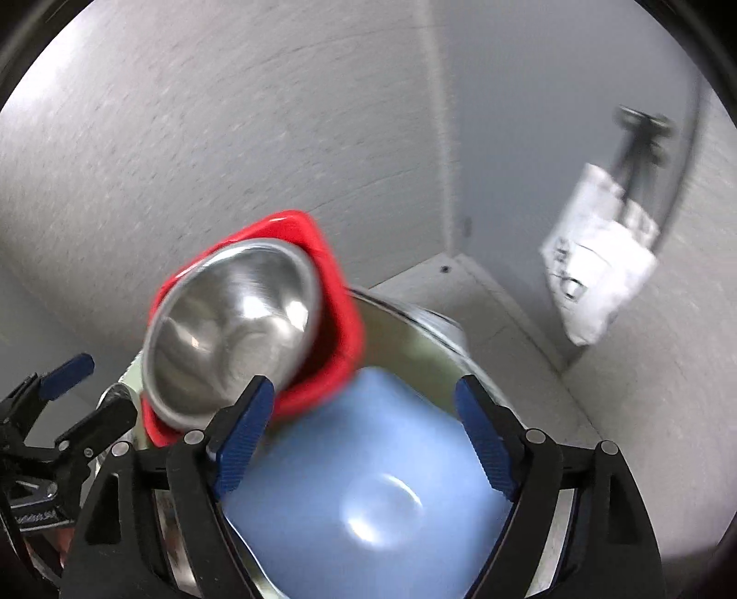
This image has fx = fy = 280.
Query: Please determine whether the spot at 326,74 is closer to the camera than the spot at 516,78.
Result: No
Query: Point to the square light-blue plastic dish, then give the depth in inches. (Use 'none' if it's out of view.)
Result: 369,498, 7.5 inches
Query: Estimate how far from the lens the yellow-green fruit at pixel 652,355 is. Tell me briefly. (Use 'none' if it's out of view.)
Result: none
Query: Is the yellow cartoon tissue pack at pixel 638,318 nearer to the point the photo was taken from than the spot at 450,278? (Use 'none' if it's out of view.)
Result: none
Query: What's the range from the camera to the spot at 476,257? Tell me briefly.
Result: Around 53.8 inches.
